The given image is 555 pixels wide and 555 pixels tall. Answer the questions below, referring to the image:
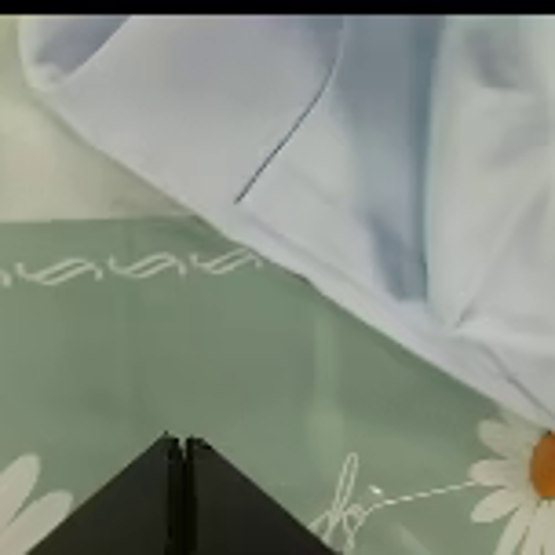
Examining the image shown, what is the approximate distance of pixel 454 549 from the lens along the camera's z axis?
0.421 meters

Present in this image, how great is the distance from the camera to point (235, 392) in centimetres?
35.6

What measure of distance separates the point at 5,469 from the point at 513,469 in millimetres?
255

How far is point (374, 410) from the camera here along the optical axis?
395mm

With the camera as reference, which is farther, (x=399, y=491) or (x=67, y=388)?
(x=399, y=491)

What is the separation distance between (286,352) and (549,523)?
0.187 meters

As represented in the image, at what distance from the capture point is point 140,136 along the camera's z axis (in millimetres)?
334

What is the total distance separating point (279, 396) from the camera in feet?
1.205

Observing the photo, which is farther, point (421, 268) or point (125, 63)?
point (421, 268)

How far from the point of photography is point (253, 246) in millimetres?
361

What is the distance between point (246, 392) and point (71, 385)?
0.076 metres

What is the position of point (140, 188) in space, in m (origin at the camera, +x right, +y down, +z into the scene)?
(-0.052, -0.034, 0.334)

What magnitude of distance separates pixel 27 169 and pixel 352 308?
15.3 centimetres

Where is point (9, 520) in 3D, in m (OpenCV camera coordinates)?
(-0.096, 0.087, 0.304)

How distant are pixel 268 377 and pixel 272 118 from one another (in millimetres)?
107

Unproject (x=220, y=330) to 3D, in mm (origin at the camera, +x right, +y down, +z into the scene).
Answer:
(-23, 21, 352)

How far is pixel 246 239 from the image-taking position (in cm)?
35.9

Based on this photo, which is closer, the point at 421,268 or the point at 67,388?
the point at 67,388

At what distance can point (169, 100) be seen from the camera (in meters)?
0.340

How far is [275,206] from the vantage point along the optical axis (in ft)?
1.202

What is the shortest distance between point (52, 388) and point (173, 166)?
0.097 meters
